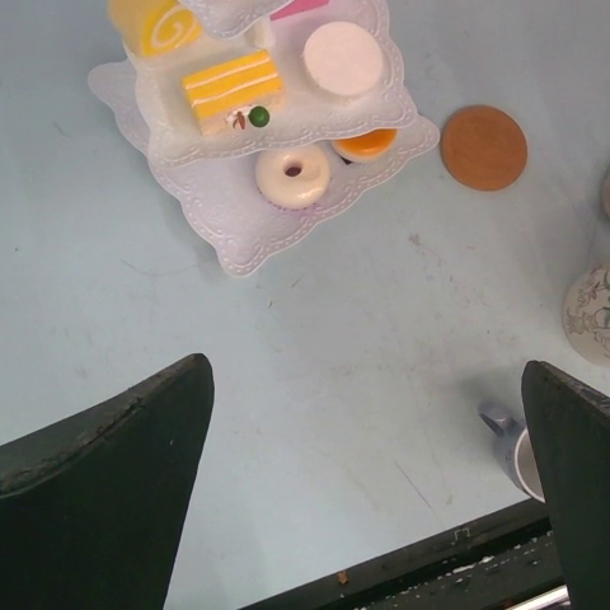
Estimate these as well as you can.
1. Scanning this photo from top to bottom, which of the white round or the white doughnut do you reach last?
the white doughnut
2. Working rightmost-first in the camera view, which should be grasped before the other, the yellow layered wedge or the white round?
the white round
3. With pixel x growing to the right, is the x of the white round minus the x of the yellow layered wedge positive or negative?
positive
